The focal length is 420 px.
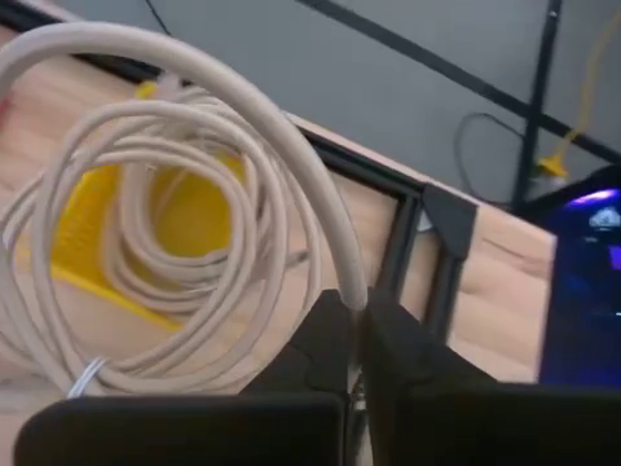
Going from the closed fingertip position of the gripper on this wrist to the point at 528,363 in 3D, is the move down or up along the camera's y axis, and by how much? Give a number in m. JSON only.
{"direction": "down", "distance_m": 0.111}

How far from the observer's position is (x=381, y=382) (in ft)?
0.246

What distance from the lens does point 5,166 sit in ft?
1.101

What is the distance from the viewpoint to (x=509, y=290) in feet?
1.419

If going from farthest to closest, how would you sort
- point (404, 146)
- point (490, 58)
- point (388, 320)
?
point (490, 58), point (404, 146), point (388, 320)

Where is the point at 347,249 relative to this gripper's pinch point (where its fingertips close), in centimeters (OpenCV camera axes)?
(-0.1, -1.6, -1.4)

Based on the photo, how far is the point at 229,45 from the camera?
4.570 ft

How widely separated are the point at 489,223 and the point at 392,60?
4.220 ft

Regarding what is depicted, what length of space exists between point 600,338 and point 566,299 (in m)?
0.113

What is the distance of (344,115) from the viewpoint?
4.730 feet

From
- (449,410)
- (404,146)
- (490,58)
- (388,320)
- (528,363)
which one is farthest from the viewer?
(490,58)

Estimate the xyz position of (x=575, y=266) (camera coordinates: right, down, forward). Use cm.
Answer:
(62.4, 7.8, 98.8)

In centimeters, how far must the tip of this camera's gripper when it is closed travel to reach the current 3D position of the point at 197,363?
26.0

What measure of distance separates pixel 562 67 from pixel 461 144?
696 mm

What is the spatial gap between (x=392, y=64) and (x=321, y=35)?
11.08 inches

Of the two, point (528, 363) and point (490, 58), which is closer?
point (528, 363)

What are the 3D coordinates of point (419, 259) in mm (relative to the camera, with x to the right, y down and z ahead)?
(106, 26, 407)

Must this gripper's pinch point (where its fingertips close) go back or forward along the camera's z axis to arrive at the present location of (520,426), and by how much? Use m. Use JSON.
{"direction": "back", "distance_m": 0.072}

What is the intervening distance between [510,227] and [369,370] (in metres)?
0.422

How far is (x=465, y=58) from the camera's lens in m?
1.657

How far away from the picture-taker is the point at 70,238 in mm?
290

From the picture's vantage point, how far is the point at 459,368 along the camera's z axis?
6.6cm

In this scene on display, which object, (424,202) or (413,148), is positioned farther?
(413,148)

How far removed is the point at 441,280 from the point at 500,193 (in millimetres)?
1282

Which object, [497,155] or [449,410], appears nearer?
[449,410]

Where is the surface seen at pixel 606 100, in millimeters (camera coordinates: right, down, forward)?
(1282, -575, 1818)

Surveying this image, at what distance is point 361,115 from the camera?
4.789ft
